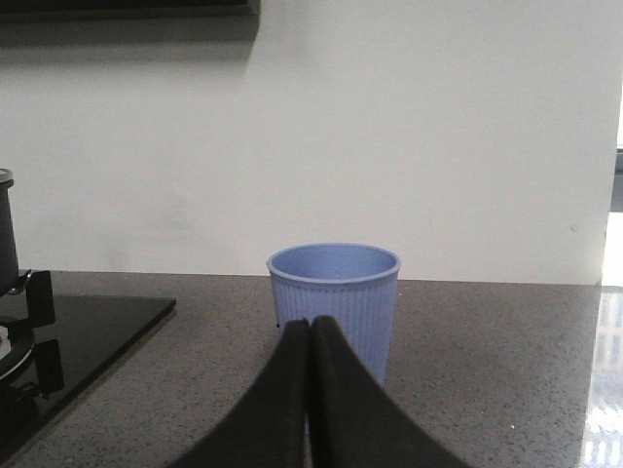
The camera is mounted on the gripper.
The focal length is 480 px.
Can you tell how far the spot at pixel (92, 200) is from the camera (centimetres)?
About 61.7 cm

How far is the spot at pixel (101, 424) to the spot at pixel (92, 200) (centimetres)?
About 37.2 cm

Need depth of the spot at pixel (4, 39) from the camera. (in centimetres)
About 58.9 cm

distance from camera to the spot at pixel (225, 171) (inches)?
About 23.3 in

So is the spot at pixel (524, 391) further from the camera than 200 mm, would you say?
Yes

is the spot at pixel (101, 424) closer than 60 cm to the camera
Yes

